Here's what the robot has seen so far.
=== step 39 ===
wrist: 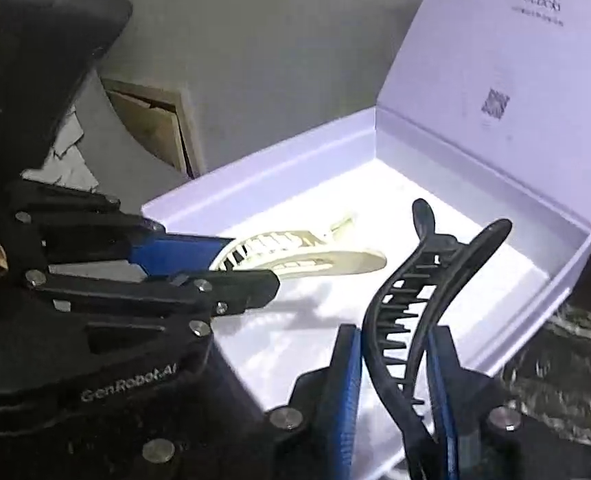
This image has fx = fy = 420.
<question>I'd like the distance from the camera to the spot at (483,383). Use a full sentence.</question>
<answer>The camera depth at the spot at (483,383) is 85 millimeters.</answer>
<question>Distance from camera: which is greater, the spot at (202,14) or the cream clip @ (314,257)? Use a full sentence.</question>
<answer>Checking the spot at (202,14) against the cream clip @ (314,257), the farther from the camera turns out to be the spot at (202,14).</answer>
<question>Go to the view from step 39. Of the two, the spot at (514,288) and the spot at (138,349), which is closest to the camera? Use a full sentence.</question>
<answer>Checking the spot at (514,288) against the spot at (138,349), the one with less depth is the spot at (138,349).</answer>
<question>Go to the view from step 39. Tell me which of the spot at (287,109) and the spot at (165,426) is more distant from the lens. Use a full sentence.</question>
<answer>Of the spot at (287,109) and the spot at (165,426), the camera is farther from the spot at (287,109).</answer>
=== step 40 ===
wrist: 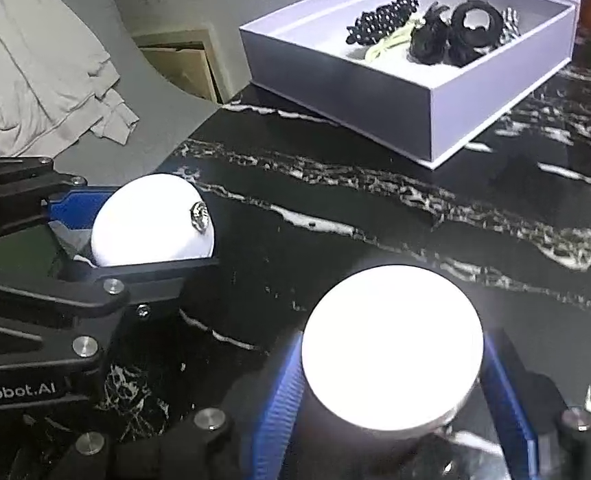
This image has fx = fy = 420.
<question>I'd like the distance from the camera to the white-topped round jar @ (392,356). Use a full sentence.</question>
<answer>The white-topped round jar @ (392,356) sits 107 millimeters from the camera.</answer>
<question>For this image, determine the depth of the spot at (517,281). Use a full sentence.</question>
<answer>The spot at (517,281) has a depth from the camera of 189 millimeters.</answer>
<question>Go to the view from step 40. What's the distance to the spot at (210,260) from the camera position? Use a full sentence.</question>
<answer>The range from the camera to the spot at (210,260) is 153 millimeters.</answer>
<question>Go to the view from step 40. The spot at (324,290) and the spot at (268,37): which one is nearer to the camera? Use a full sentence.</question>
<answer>Between the spot at (324,290) and the spot at (268,37), the one closer to the camera is the spot at (324,290).</answer>
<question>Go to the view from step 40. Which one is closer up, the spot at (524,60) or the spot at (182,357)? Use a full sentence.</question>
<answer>Between the spot at (524,60) and the spot at (182,357), the lens is nearest to the spot at (182,357).</answer>
